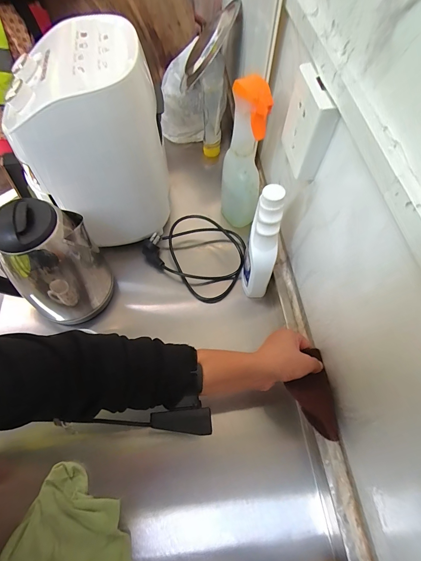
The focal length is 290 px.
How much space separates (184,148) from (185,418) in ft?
2.26

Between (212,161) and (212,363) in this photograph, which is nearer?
(212,363)

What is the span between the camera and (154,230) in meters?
0.59

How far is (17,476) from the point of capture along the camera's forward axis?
0.43m

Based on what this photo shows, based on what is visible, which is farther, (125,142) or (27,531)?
(125,142)

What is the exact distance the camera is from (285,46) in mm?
466

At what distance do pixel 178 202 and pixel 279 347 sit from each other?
54.9 centimetres

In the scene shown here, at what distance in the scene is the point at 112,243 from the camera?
1.909 feet

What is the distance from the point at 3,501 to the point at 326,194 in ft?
2.11

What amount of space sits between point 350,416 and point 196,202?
620 millimetres

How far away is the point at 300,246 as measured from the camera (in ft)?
1.52

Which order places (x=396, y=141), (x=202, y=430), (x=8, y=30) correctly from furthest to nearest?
(x=8, y=30), (x=202, y=430), (x=396, y=141)

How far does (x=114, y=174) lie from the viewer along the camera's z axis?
523 millimetres

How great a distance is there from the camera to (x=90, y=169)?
0.49 metres

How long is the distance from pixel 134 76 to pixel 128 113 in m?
0.05

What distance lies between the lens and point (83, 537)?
0.34 meters

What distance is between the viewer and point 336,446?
0.38 meters

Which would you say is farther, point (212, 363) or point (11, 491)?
point (11, 491)

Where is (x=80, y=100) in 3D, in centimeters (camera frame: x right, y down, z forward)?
(-16.8, -22.6, 37.3)

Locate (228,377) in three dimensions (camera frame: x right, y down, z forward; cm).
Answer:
(1.8, 11.4, 32.6)

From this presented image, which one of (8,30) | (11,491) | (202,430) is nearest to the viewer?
(202,430)

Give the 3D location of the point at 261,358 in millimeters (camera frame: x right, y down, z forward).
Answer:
(57, 95, 340)

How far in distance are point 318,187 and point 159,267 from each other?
31.6cm
